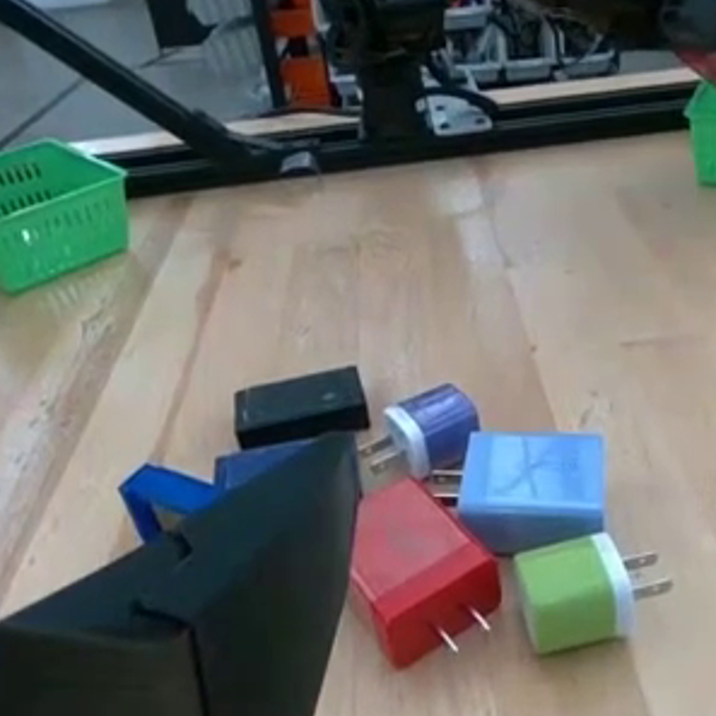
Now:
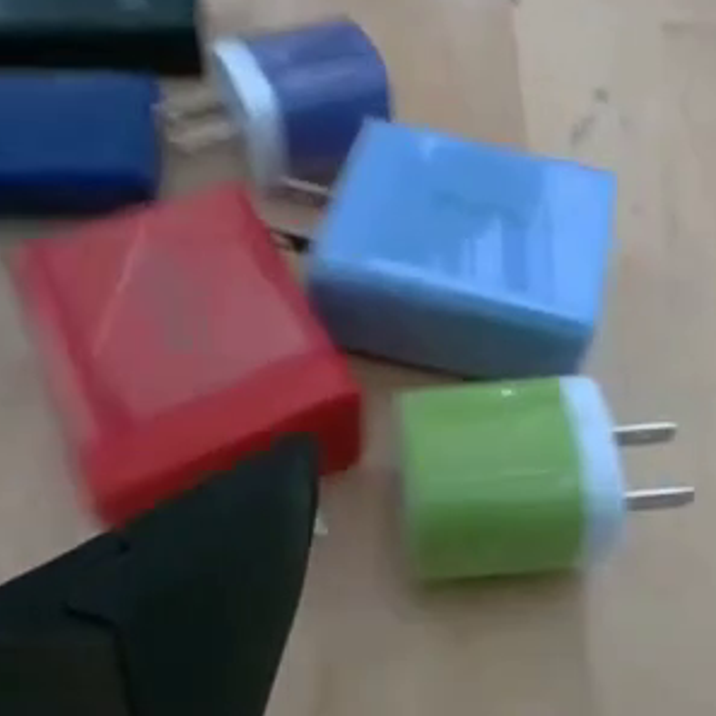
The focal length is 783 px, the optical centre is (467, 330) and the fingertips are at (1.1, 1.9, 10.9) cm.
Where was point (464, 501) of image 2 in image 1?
[550, 604]
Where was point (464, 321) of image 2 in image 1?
[539, 520]
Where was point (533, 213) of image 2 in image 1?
[565, 462]
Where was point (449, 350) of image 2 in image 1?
[535, 536]
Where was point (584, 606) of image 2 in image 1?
[630, 660]
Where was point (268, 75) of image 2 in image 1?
[418, 421]
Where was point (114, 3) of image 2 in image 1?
[321, 399]
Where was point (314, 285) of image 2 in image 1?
[462, 518]
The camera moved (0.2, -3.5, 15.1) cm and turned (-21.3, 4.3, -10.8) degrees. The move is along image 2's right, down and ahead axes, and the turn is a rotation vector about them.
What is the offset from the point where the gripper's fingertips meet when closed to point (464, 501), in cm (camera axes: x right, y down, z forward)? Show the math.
In image 1: (550, 604)
Lens distortion: small
With the camera's turn undone = (550, 604) rotated by (21.3, -4.3, 10.8) degrees = (465, 308)
Disparity in y = 308 - 501 = -193 px
Pixels from centre = 308 - 330 = -22 px
Depth = (focal length * move down - pixels from centre * move ahead) / disparity = (783 * (-3.5) - (-22) * 15.1) / (-193) = (-2740.5 - (-332.2)) / (-193) = -2408.3 / (-193) = 12.5 cm
Right of the camera = (x - centre x) * depth / focal length = (464 - 467) * 12.5 / 783 = 0.0 cm
Down from the camera = (y - centre y) * depth / focal length = (501 - 330) * 12.5 / 783 = 2.7 cm
From the fingertips = (right, down, depth) - fingertips = (0.0, 2.7, 12.5) - (1.1, 1.9, 10.9) = (-1.1, 0.8, 1.6) cm
If I closed now, would that point be between the fingertips? maybe
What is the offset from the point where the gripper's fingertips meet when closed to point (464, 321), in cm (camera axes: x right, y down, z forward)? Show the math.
In image 1: (539, 520)
Lens distortion: small
With the camera's turn undone = (539, 520) rotated by (21.3, -4.3, 10.8) degrees = (470, 230)
Disparity in y = 230 - 321 = -91 px
Pixels from centre = 230 - 330 = -100 px
Depth = (focal length * move down - pixels from centre * move ahead) / disparity = (783 * (-3.5) - (-100) * 15.1) / (-91) = (-2740.5 - (-1510)) / (-91) = -1230.5 / (-91) = 13.5 cm
Right of the camera = (x - centre x) * depth / focal length = (464 - 467) * 13.5 / 783 = -0.1 cm
Down from the camera = (y - centre y) * depth / focal length = (321 - 330) * 13.5 / 783 = -0.2 cm
From the fingertips = (right, down, depth) - fingertips = (-0.1, -0.2, 13.5) - (1.1, 1.9, 10.9) = (-1.2, -2.1, 2.6) cm
If I closed now, would that point be between the fingertips? no
